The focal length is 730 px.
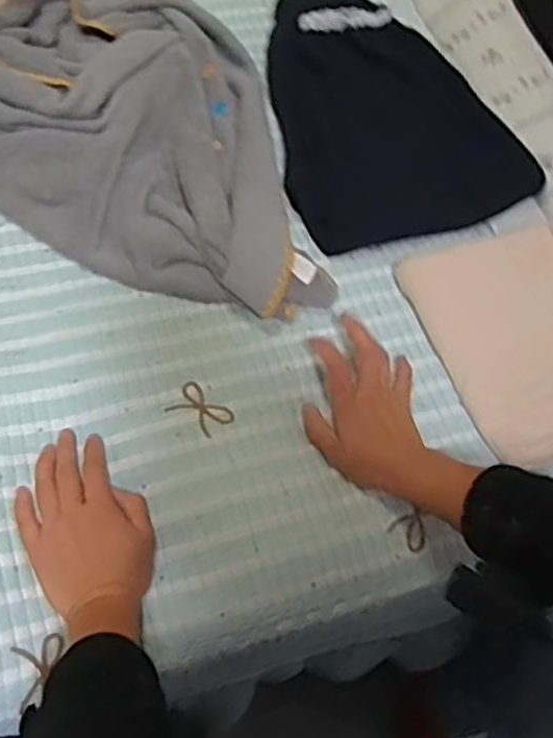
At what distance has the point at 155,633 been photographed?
0.576 metres

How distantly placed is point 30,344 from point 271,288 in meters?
0.234

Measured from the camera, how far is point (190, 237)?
72.7cm

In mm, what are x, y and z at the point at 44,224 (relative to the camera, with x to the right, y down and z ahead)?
(-235, -146, 724)

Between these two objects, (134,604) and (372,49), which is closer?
(134,604)

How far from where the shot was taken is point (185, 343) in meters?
0.692

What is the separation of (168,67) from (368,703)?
83.5cm

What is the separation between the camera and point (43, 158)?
73.0 cm

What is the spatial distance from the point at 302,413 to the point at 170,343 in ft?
0.460

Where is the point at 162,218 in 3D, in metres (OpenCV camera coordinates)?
(-0.116, -0.153, 0.736)

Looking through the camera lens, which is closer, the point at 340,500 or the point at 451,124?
the point at 340,500

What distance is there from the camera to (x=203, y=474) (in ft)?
2.041

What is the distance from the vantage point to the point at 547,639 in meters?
0.517

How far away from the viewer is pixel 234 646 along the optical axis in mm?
583

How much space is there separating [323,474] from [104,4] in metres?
0.629

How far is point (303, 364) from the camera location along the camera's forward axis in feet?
2.313

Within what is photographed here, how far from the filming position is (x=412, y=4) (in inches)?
40.34

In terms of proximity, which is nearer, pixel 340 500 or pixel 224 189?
pixel 340 500

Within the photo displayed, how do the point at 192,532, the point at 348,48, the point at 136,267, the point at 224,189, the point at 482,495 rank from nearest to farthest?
the point at 482,495 → the point at 192,532 → the point at 136,267 → the point at 224,189 → the point at 348,48

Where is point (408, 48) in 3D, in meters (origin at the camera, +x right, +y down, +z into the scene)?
(0.156, -0.381, 0.877)

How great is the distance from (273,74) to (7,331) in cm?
46.8

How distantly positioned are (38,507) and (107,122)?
42.6 centimetres

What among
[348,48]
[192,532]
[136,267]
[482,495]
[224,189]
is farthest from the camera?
[348,48]
